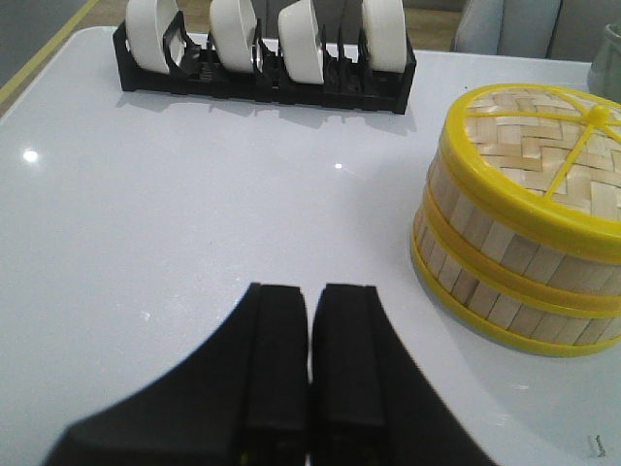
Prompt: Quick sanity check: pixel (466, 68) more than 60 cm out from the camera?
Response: Yes.

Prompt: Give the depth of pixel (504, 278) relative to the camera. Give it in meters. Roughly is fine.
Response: ~0.38 m.

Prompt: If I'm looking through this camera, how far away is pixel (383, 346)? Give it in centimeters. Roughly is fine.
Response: ~9 cm.

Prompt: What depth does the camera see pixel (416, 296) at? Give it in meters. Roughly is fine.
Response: ~0.44 m.

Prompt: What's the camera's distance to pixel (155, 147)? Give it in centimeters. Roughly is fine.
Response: ~58 cm.

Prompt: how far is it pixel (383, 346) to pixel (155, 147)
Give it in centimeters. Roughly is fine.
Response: ~54 cm.

